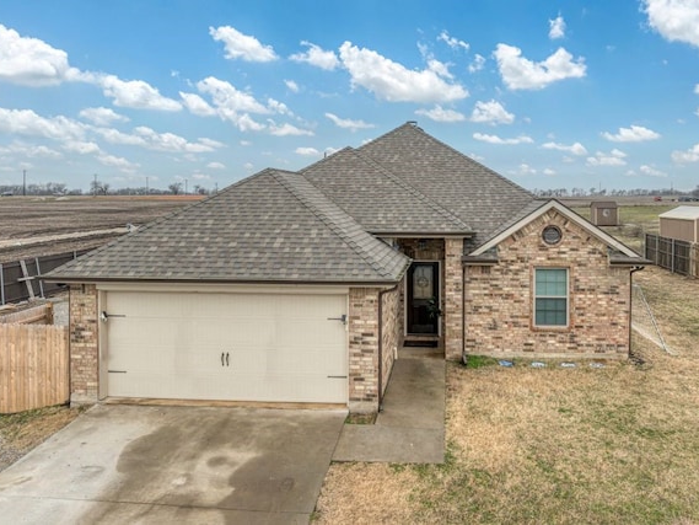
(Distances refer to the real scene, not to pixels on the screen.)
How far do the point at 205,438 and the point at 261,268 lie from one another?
9.97 ft

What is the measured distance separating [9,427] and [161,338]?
9.17ft

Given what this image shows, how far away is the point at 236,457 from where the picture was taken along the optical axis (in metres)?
7.70

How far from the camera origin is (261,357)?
9.74 m

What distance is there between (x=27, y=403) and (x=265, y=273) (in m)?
5.02

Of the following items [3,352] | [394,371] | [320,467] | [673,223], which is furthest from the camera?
[673,223]

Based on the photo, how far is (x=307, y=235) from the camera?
34.8 feet

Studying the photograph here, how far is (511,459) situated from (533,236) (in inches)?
247

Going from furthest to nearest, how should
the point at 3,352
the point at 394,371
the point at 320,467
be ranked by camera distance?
the point at 394,371 > the point at 3,352 > the point at 320,467

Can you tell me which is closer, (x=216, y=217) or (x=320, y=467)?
(x=320, y=467)

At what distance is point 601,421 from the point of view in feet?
29.9

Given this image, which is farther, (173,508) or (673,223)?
(673,223)

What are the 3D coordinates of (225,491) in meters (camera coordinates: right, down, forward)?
(-1.59, 2.93, 6.81)

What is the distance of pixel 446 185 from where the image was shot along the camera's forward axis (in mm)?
16141

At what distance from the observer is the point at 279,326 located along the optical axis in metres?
9.70

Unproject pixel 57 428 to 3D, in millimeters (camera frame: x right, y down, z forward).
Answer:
(-4901, 2779, 8928)

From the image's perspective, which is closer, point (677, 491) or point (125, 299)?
point (677, 491)

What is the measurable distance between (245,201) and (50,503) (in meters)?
6.92

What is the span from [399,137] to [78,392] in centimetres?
1272

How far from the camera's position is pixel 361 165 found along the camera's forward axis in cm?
1607

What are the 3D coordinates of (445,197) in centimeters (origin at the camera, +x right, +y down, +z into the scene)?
(284, -193, 1563)

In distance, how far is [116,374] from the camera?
10.0 meters

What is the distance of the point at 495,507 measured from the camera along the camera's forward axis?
6.51 meters
